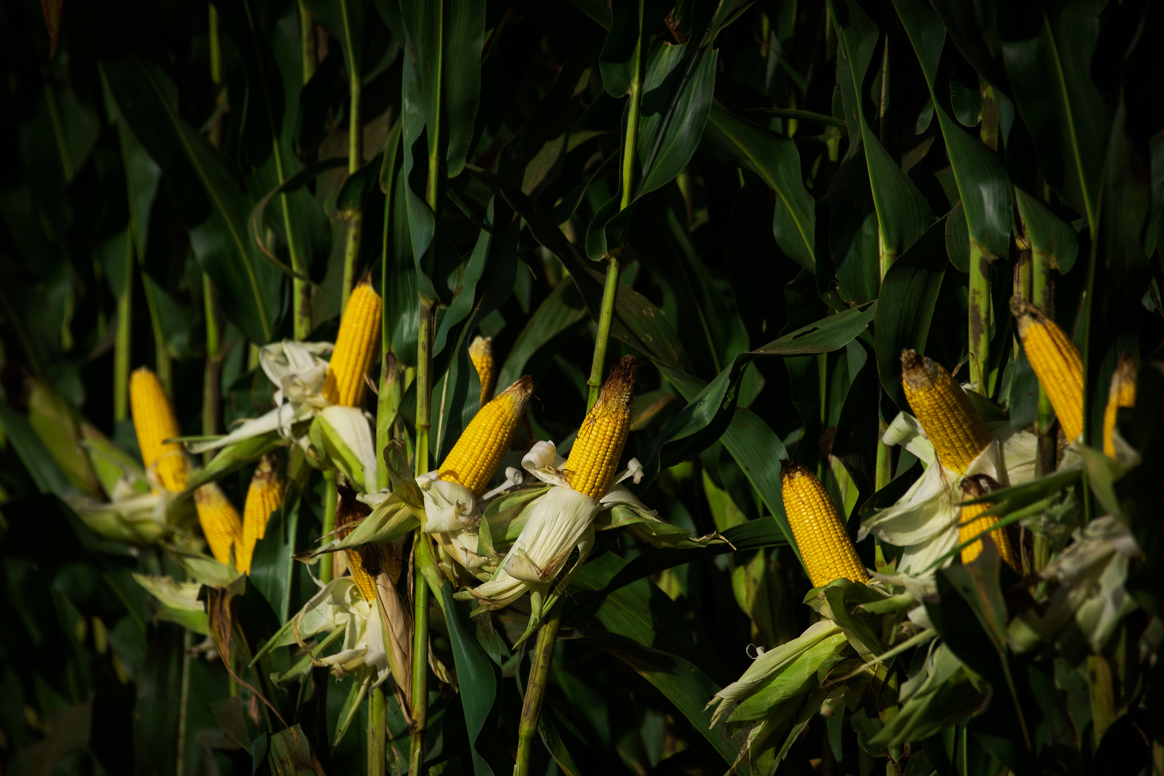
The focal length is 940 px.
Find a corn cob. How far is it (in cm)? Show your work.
Pixel: (1054, 364)
Edge pixels: (1016, 297), (1081, 433)
Size in the image = sqrt((1081 - 1016)**2 + (433 - 297)**2) = 151 px
Physical size ~ 15.0 cm
Depth = focal length * physical size / size in the image = 940 * 15.0 / 151 = 93.4 cm
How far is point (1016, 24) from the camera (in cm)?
98.6
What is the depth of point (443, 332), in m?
1.19
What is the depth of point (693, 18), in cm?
113.9
